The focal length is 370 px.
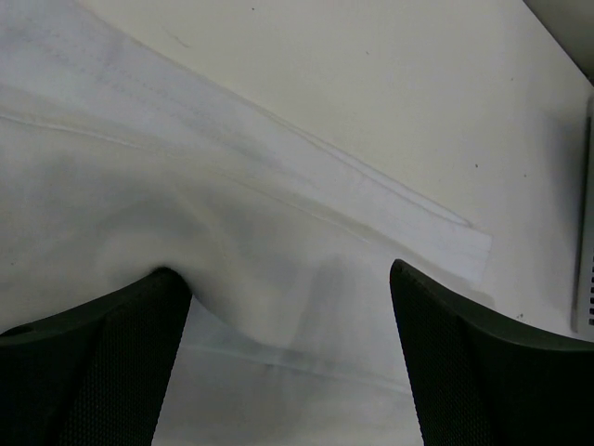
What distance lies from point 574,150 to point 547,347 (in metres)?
0.428

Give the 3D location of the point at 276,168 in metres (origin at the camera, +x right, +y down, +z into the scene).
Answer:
(-0.015, -0.027, 0.189)

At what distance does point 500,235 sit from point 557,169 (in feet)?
0.422

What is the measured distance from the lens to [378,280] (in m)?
0.226

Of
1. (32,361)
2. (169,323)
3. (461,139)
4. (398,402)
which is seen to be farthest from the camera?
(461,139)

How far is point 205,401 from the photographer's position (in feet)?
0.546

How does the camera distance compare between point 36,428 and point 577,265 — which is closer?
point 36,428

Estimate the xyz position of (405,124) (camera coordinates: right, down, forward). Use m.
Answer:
(0.068, -0.065, 0.246)

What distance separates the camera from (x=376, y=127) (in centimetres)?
23.2

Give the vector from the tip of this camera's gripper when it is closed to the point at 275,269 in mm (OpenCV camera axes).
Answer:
(-9, 6, 37)

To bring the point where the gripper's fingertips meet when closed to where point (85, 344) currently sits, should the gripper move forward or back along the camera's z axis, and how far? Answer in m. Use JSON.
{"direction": "back", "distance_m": 0.072}

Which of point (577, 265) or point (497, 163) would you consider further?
point (577, 265)

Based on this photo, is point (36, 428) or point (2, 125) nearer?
point (36, 428)

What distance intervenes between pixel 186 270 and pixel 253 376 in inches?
2.53

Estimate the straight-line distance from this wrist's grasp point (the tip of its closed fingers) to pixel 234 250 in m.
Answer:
0.038

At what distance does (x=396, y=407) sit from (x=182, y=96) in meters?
0.222

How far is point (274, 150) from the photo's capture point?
18.9 cm

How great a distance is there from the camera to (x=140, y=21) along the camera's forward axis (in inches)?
6.17

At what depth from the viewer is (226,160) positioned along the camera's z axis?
0.175 m

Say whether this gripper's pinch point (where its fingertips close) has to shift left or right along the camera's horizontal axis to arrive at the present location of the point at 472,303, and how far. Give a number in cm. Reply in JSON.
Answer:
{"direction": "right", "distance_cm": 5.0}

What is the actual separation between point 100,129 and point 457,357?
0.150 m

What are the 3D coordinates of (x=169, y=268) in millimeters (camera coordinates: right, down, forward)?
(-51, 18, 137)

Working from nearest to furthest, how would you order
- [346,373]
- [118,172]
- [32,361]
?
[32,361] < [118,172] < [346,373]

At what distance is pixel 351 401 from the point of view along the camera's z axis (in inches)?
8.39

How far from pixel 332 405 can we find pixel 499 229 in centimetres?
20.5

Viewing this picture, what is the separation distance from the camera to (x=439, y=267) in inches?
10.23

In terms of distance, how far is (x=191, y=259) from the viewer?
0.164 meters
